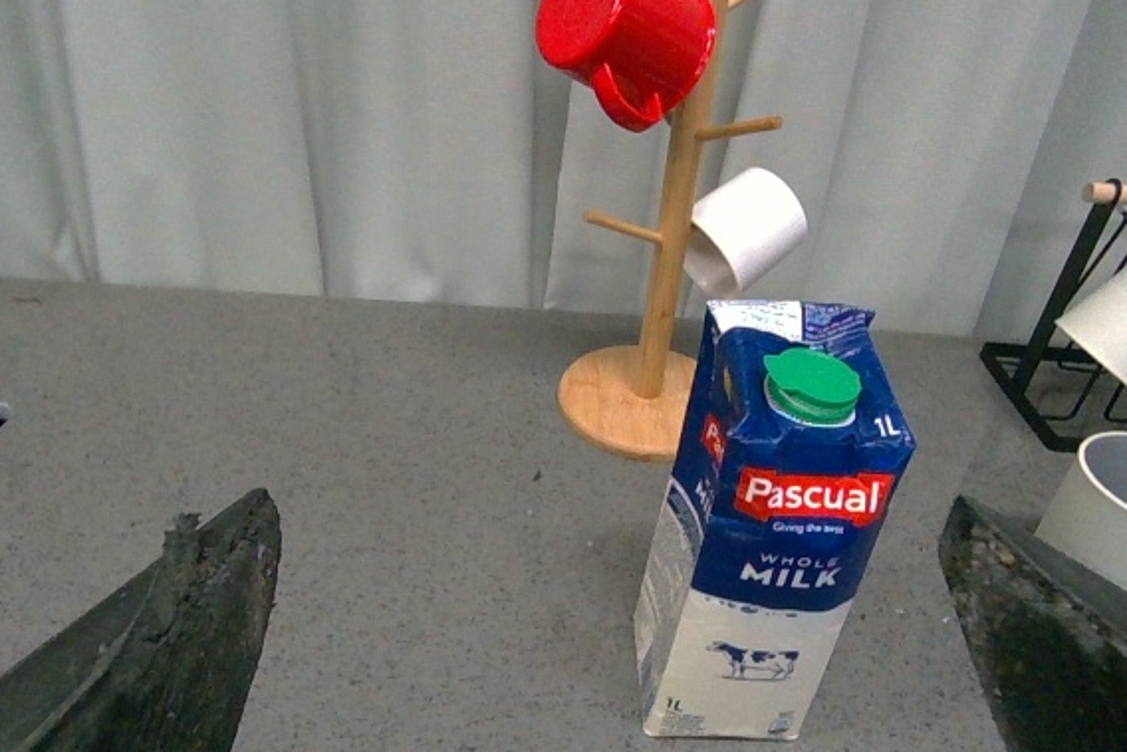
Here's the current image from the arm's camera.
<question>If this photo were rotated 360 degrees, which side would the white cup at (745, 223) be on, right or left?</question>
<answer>right</answer>
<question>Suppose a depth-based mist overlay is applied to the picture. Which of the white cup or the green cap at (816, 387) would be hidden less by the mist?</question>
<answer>the green cap</answer>
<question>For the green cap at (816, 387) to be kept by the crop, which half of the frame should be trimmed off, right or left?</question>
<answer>left</answer>
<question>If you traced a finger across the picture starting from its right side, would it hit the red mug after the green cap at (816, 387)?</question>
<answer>yes</answer>
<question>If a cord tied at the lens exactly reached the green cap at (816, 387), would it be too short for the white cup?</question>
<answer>yes</answer>
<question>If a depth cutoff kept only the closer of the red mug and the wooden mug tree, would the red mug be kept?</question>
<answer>yes</answer>
